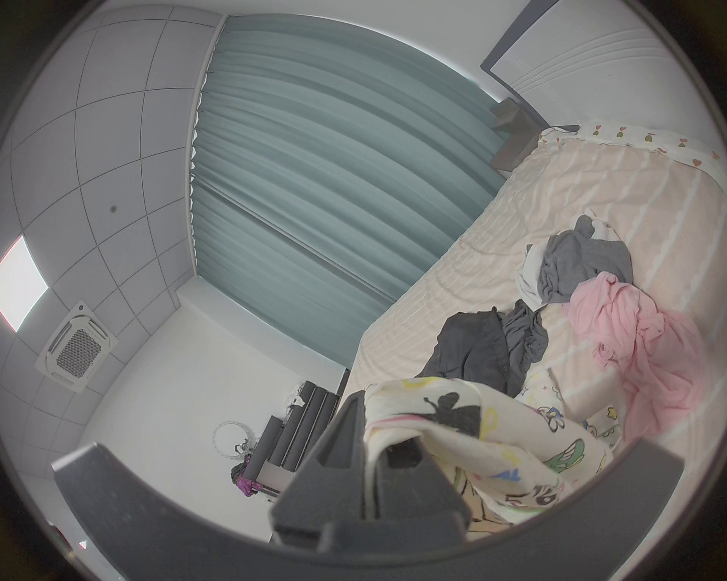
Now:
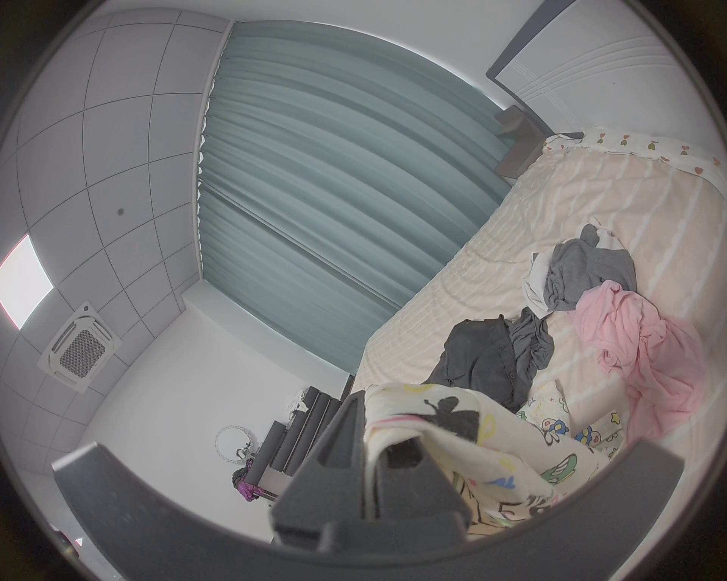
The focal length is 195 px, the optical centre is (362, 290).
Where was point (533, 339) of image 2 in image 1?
[527, 332]
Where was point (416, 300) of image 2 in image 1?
[410, 294]
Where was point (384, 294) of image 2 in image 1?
[379, 287]
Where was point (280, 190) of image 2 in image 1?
[273, 184]
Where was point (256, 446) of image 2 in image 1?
[253, 441]
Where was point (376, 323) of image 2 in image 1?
[371, 316]
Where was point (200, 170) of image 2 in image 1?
[193, 165]
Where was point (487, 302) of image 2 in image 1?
[481, 295]
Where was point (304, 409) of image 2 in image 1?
[301, 403]
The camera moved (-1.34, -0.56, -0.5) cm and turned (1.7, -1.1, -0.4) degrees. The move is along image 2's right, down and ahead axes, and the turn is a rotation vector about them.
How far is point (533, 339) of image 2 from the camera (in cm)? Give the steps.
Same point in image 1: (527, 332)
Lens distortion: too large to triangulate
Depth by eye ≈ 36.9 cm
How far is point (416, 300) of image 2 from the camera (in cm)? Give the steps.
Same point in image 1: (410, 294)
Lens distortion: small
With the camera's turn undone = (410, 294) rotated by (-1.7, 1.1, 0.4) degrees = (414, 300)
Disparity in x = 414 - 416 = -2 px, too small to triangulate
Depth by eye ≈ 127.4 cm
